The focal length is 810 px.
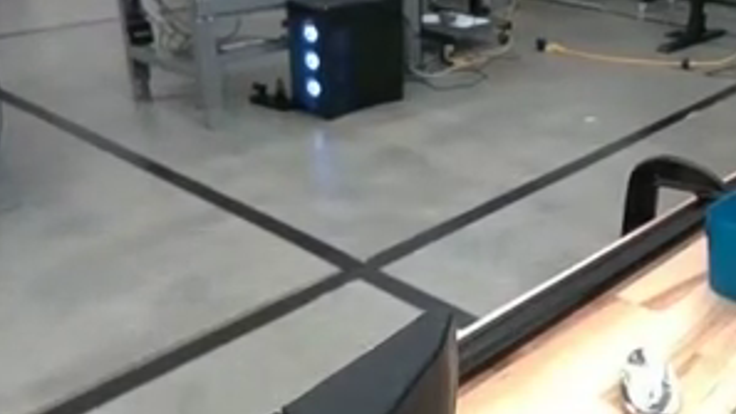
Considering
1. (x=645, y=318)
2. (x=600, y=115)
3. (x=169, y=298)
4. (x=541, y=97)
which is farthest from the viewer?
(x=541, y=97)

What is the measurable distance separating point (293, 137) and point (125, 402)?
1668 mm

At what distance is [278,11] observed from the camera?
3705 mm

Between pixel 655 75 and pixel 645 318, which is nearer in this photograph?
pixel 645 318

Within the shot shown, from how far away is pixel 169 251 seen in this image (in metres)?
2.545

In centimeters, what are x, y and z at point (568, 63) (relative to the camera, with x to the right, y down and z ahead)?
(108.5, -78.2, 424.2)

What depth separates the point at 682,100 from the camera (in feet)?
11.849

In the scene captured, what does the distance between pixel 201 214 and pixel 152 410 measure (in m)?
0.993

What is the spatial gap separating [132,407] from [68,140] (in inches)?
73.08

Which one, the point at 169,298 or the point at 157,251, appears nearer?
the point at 169,298

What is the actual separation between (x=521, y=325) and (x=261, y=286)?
1.806 meters

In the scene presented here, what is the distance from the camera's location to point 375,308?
7.121 ft

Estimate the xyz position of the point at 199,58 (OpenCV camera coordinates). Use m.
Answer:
(-0.664, -0.608, 3.495)

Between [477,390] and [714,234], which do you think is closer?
[477,390]

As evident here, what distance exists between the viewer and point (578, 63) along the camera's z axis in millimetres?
4238

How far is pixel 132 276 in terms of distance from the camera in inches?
95.81

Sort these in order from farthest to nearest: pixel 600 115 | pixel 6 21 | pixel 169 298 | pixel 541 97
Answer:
pixel 6 21, pixel 541 97, pixel 600 115, pixel 169 298

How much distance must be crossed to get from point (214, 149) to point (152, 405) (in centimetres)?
157.4

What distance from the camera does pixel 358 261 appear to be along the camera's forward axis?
2.409m

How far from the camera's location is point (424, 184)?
2.892 meters

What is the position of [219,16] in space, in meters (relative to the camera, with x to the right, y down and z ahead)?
(-0.584, -0.779, 3.474)

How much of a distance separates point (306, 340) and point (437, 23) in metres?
2.696

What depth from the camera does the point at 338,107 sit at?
360.4 cm
